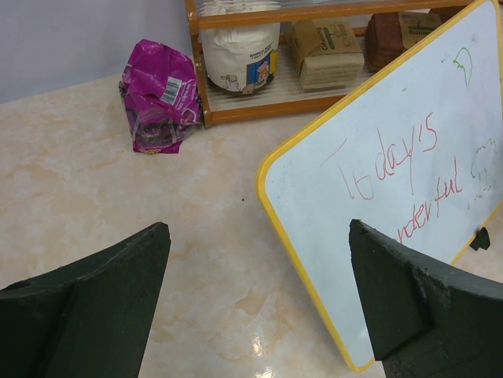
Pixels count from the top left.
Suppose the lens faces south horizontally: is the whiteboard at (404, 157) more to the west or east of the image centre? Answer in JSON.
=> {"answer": "west"}
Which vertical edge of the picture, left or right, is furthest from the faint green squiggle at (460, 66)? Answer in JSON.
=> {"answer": "left"}
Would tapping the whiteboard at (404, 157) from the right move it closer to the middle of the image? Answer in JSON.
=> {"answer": "yes"}
